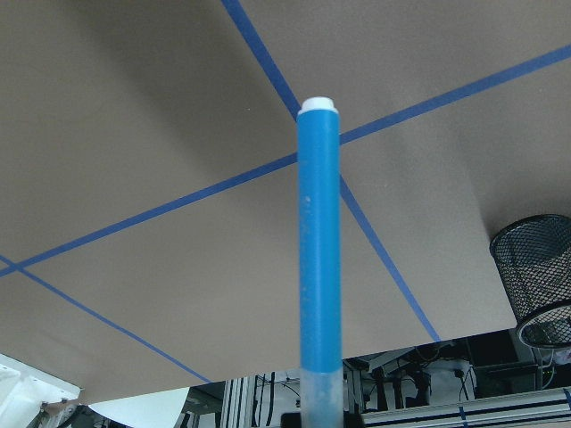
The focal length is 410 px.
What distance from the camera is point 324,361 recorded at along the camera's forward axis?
129 mm

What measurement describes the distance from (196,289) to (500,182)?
36.4 centimetres

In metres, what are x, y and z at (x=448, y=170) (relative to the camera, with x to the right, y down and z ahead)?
(0.142, -0.037, 0.360)

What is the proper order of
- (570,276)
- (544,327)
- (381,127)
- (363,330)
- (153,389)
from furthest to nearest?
(153,389)
(363,330)
(544,327)
(570,276)
(381,127)

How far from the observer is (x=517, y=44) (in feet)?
0.903

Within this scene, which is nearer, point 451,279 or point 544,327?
point 544,327

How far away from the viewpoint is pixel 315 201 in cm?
12.8

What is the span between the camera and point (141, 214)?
418 mm

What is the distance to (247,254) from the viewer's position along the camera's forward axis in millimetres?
462

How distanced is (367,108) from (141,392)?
756mm

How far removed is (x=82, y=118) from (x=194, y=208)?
128 millimetres

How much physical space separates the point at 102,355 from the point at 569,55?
29.03 inches

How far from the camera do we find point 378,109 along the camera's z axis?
31.7 cm

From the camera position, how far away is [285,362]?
677 millimetres

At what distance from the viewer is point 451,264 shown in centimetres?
46.0

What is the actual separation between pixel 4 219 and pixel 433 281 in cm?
48.0

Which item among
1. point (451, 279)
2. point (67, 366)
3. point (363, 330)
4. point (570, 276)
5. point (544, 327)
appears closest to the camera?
point (570, 276)

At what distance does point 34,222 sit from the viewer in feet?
1.427

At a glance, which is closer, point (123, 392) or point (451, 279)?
point (451, 279)

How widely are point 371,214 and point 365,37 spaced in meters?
0.178

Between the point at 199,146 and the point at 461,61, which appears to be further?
the point at 199,146

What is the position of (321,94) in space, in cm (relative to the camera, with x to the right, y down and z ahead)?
(2.7, -8.9, 31.0)

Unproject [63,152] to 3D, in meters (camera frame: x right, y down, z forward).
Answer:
(-0.195, -0.053, 0.362)
